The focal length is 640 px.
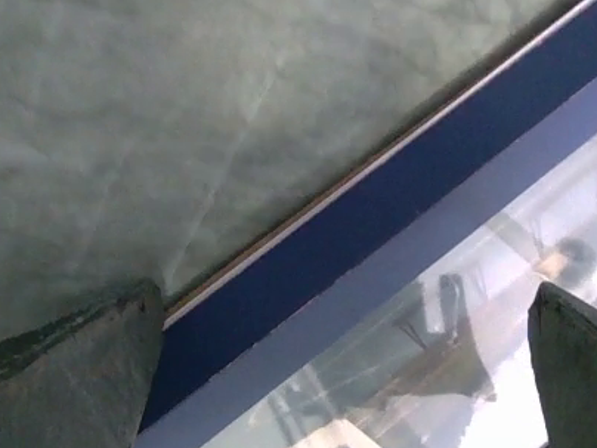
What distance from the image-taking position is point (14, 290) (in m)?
0.137

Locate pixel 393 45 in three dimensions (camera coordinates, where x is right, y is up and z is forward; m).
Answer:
(0.022, 0.041, 0.144)

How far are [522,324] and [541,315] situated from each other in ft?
0.454

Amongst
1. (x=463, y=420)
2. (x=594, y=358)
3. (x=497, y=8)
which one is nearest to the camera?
(x=594, y=358)

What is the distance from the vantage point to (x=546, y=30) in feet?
0.532

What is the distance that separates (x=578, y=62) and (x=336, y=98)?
66 mm

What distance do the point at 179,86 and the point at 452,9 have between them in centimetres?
6.6

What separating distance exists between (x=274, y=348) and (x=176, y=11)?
3.26 inches

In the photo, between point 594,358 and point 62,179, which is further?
point 62,179

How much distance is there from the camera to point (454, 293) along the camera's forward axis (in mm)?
215

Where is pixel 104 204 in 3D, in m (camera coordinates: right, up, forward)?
(-0.039, 0.004, 0.135)

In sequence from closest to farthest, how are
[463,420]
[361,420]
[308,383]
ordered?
[308,383] < [361,420] < [463,420]

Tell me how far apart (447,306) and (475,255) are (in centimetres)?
2.4

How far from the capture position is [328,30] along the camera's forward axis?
5.27 inches

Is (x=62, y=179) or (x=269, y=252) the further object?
(x=269, y=252)

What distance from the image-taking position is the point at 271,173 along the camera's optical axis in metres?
0.151

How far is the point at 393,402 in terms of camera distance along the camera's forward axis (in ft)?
0.801

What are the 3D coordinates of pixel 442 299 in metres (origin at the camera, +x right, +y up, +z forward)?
(0.049, -0.026, 0.214)

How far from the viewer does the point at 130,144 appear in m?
0.129

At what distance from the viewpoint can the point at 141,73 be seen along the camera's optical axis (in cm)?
12.1

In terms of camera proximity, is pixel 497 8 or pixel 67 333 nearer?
pixel 67 333

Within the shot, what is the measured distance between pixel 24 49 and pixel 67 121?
0.050 feet

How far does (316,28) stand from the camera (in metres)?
0.132
